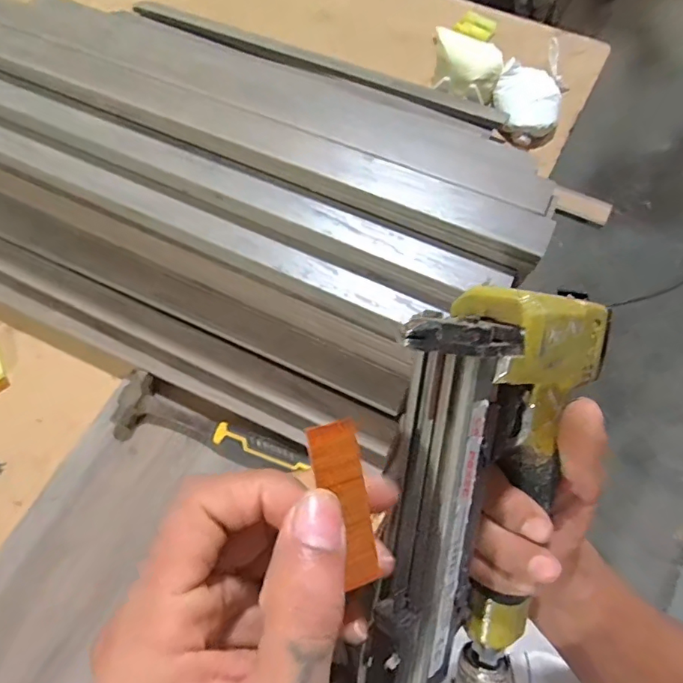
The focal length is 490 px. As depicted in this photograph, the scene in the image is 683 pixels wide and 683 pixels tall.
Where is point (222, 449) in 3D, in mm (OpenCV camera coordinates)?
(-147, 133, 601)

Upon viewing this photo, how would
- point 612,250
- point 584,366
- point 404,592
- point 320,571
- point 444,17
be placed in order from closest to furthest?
point 320,571
point 404,592
point 584,366
point 444,17
point 612,250

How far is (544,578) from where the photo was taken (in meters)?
0.212

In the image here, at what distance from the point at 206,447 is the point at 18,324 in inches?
13.17

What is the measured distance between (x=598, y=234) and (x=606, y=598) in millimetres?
1729

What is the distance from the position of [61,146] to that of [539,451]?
57.0cm

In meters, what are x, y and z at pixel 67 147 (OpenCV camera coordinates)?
(-0.298, -0.210, 0.532)

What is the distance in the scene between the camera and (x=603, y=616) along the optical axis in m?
0.284

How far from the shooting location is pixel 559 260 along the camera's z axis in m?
1.925

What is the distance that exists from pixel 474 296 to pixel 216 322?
1.525 ft

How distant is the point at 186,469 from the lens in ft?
1.961

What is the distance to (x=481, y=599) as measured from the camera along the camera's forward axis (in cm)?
23.6

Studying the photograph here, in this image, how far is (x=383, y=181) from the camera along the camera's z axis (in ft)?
1.472

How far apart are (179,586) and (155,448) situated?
525 millimetres

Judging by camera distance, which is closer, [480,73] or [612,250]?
[480,73]

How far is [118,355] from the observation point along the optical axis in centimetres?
63.9

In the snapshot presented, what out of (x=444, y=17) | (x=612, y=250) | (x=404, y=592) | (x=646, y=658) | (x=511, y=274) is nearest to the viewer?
(x=404, y=592)

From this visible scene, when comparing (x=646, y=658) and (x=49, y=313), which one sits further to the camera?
(x=49, y=313)

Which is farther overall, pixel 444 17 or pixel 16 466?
pixel 444 17

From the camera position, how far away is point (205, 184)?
19.52 inches

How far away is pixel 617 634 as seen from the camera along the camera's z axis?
0.942 feet

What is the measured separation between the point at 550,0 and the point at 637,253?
3.384 feet

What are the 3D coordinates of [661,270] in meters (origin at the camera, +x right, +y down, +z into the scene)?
(1.094, -0.242, 1.673)
